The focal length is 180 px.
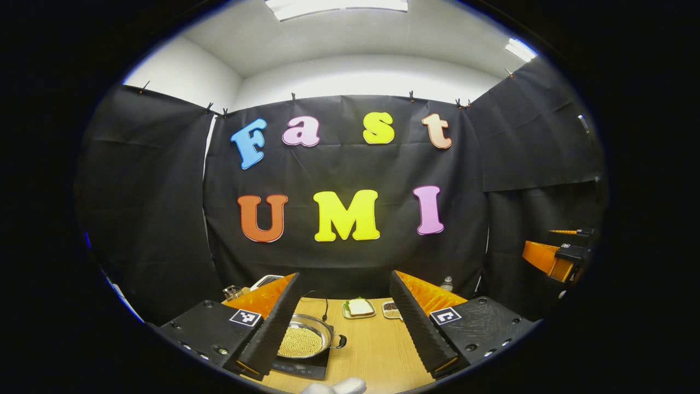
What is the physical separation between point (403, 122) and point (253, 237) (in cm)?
116.2

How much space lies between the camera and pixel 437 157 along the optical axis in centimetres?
90.6

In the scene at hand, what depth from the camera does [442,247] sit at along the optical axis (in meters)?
0.85

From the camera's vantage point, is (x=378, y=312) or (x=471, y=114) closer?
(x=378, y=312)

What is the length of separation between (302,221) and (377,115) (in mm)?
822

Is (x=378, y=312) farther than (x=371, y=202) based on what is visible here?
No

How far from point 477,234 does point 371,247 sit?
0.66 m

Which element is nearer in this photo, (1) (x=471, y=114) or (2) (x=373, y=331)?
(2) (x=373, y=331)

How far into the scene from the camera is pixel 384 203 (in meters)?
0.90

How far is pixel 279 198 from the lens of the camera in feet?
2.91

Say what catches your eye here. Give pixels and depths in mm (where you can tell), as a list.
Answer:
- black induction cooktop (299, 368)
- small dish (391, 313): 589 mm
- steel pot (303, 340)
- short black side handle (342, 341)
- sandwich plate (358, 307): 632 mm

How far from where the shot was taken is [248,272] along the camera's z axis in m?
0.83

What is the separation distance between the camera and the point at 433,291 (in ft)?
0.32

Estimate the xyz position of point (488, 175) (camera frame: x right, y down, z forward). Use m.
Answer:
(0.848, -0.167, 0.805)

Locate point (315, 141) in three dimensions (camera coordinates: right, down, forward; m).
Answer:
(-0.185, -0.376, 0.925)

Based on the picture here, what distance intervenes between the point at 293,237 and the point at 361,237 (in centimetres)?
35.8

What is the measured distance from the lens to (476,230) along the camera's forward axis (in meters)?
0.83

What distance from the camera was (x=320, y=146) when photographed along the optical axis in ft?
3.02
